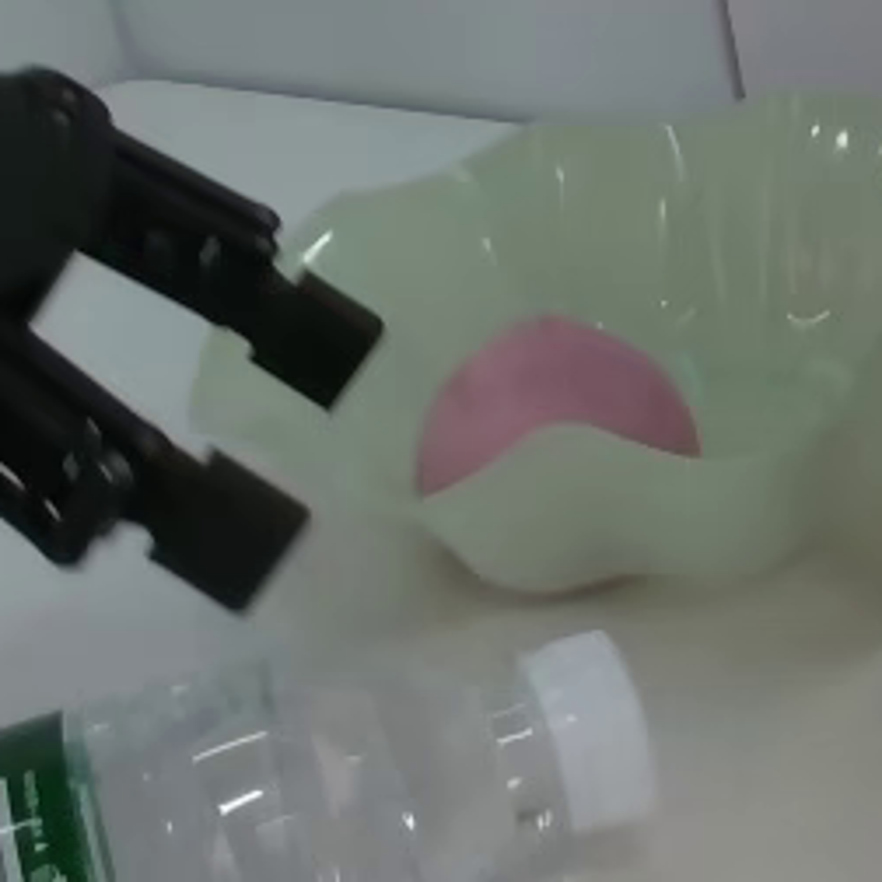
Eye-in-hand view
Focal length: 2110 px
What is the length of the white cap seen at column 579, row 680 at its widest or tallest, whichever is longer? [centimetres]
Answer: 3.1 cm
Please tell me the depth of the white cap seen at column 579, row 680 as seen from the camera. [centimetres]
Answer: 36.6 cm
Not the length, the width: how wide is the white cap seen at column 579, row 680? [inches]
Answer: 0.6 in
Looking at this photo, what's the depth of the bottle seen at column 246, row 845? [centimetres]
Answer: 35.8 cm
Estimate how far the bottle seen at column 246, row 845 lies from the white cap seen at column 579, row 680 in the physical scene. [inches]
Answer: 2.5 in
